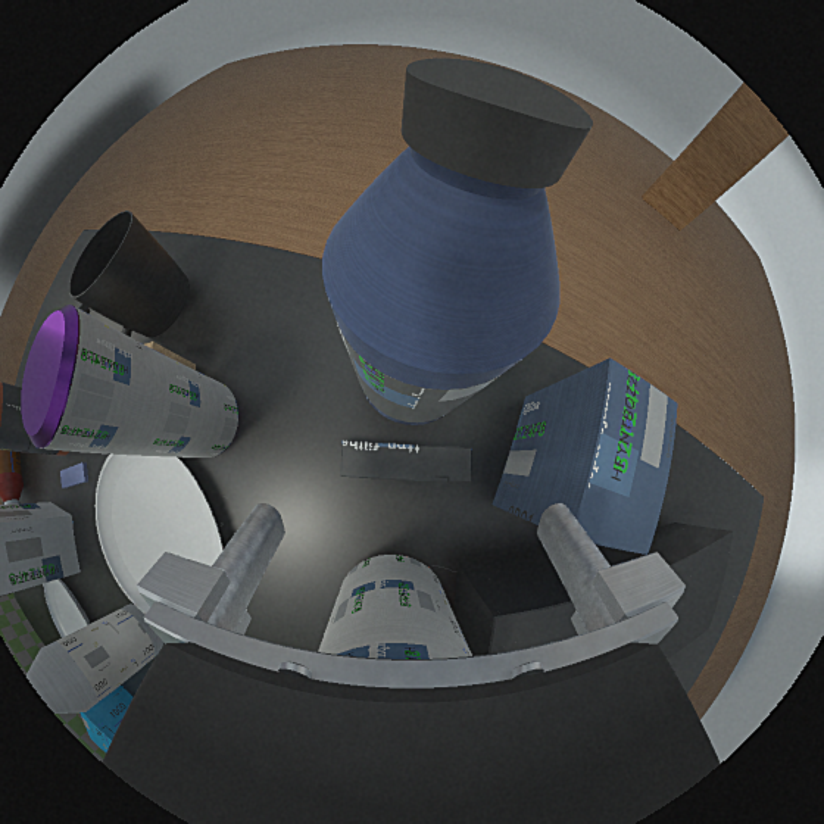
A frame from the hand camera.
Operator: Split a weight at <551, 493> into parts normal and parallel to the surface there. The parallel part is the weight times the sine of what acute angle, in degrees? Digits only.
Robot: 90
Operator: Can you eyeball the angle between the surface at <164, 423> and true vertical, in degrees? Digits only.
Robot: 0
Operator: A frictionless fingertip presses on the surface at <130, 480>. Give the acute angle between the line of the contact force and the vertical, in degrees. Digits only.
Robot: 0
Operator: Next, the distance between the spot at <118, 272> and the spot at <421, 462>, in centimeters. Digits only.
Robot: 23.3
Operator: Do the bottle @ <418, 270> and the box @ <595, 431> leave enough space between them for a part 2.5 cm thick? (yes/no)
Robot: yes
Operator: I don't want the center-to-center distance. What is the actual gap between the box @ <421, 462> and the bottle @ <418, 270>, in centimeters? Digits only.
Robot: 1.3
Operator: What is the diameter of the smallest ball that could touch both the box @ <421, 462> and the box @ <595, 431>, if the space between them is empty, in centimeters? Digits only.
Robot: 2.3
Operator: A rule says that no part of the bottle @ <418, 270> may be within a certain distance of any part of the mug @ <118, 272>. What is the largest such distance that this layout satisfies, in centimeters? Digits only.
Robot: 16.3
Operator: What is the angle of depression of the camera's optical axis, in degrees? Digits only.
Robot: 80
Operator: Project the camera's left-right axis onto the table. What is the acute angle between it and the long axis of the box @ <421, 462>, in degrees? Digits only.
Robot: 3
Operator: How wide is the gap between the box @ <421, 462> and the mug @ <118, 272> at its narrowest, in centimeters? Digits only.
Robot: 18.0
